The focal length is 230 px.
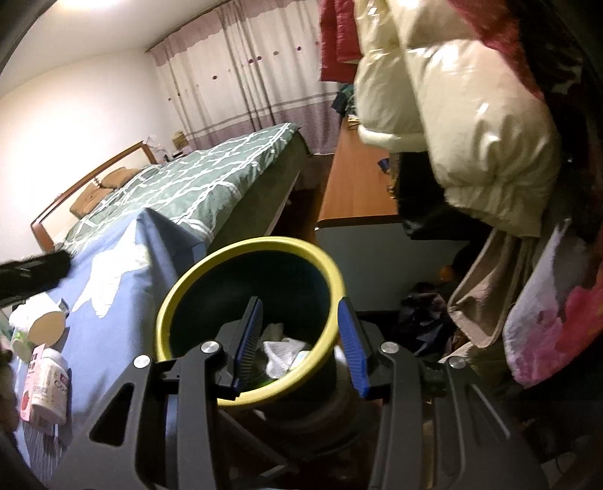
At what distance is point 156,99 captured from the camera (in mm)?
2449

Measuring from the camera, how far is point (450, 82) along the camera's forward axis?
0.303 ft

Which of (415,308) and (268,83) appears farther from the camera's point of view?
(268,83)

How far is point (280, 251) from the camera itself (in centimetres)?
32.4

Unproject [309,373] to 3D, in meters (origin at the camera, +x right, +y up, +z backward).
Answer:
(0.009, -0.104, -0.169)

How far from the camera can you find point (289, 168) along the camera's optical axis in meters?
1.621

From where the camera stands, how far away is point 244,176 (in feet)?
3.488

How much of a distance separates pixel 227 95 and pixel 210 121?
45.9 centimetres

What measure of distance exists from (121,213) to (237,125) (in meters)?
2.017

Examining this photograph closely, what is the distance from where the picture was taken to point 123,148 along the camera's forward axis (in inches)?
84.57

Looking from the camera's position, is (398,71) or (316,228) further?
(316,228)

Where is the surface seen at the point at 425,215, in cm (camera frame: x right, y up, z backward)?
(18.2, 4.5, -29.6)

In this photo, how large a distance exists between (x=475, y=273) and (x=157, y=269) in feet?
1.409

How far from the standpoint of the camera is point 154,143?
101.96 inches

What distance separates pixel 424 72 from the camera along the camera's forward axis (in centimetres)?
10.8

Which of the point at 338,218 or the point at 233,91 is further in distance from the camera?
the point at 233,91

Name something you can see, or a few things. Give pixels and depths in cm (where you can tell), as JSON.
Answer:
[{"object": "bin", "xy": [249, 245], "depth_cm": 33.2}, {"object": "cup", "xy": [45, 326]}, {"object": "white bottle", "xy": [49, 381]}]

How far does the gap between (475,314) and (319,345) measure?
0.551 ft
